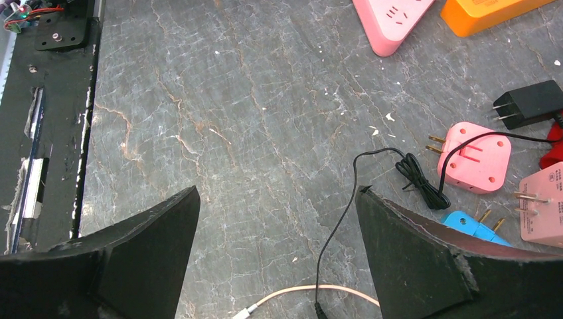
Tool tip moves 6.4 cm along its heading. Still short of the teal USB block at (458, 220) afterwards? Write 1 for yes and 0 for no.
0
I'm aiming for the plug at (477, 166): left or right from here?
right
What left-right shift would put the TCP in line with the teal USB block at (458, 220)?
16.5 cm right
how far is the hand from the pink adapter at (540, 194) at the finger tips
24.9 cm
